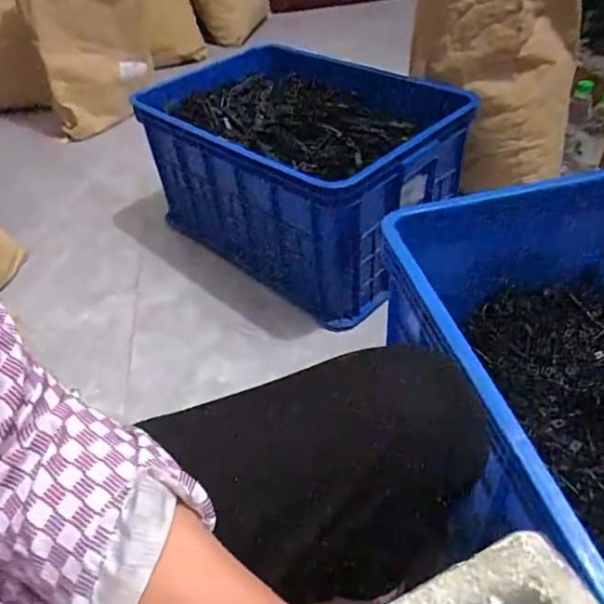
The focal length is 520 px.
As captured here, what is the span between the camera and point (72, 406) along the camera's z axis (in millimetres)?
303

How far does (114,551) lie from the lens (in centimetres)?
25.0

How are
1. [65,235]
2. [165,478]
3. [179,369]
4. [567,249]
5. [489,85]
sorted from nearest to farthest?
[165,478]
[567,249]
[179,369]
[489,85]
[65,235]

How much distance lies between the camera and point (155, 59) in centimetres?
172.6

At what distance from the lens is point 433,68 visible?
1043 millimetres

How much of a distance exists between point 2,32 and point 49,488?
158.9 cm

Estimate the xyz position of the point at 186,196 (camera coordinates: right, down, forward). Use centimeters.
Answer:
(-23.1, -21.1, 102.6)

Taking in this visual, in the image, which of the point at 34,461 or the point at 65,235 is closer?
the point at 34,461

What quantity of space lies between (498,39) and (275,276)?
1.954ft

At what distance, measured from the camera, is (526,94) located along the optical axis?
3.461 feet

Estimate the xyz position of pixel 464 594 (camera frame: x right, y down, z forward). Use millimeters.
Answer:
(98, 177, 314)

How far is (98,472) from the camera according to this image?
27.9 centimetres

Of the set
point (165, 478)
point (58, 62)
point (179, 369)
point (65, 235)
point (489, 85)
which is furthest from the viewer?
point (58, 62)

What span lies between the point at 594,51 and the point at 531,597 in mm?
1082

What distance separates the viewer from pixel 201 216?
3.399ft

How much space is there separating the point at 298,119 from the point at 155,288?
0.444 metres

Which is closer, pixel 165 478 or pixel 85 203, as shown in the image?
pixel 165 478

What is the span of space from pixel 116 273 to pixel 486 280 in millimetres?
768

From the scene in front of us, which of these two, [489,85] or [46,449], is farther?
[489,85]

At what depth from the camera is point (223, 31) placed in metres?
1.830

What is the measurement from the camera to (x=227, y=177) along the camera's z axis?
0.898 m

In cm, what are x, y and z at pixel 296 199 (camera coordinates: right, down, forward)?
(-0.8, -16.1, 80.7)

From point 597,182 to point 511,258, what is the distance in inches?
5.50
